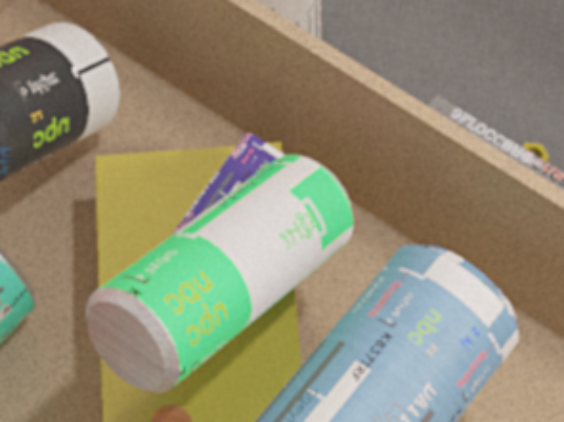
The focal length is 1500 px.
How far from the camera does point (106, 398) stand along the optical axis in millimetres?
722

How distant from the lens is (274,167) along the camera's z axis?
71.4cm

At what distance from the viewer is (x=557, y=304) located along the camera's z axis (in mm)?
774

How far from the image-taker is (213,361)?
73.0cm

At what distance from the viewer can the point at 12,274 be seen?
76.4 centimetres

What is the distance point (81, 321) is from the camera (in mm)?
810

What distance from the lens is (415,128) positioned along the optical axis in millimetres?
741

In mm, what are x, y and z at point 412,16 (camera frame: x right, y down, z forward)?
(79, -119, 915)

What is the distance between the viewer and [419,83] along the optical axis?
88.9 centimetres

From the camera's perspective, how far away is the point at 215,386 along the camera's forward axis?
2.373ft
